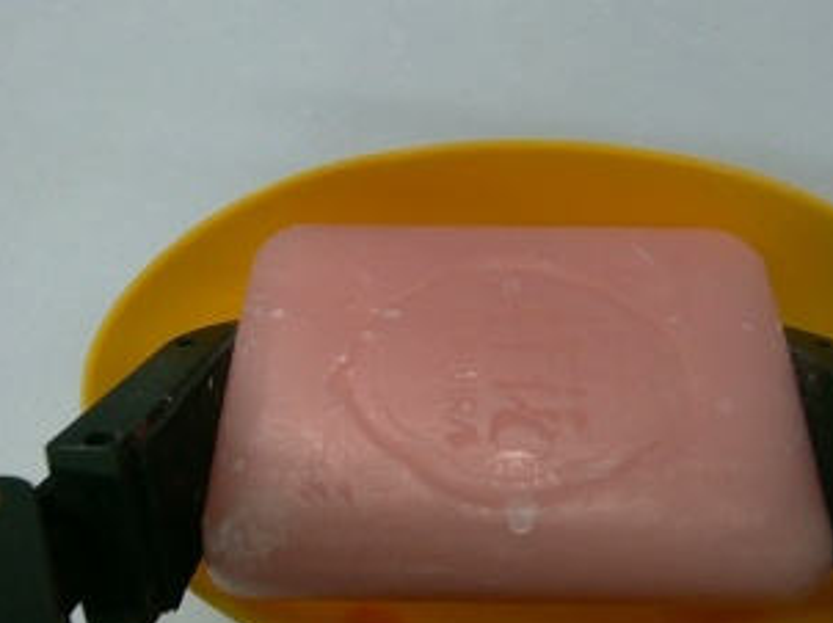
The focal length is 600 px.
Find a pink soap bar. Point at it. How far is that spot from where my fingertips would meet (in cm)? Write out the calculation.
Where the fingertips would meet: at (490, 376), depth ≈ 11.2 cm
Pink soap bar: at (514, 423), depth ≈ 7.1 cm
Forward = object depth - fingertip depth = 7.1 - 11.2 = -4.1 cm
Right of the fingertips ≈ 0.0 cm
Down from the fingertips ≈ 0.3 cm
Straight-line distance = sqrt(forward^2 + right^2 + down^2) = sqrt((-4.1)^2 + 0.0^2 + 0.3^2) = 4.1 cm
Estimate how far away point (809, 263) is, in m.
0.086
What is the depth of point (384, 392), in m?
0.073
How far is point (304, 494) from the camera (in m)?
0.069
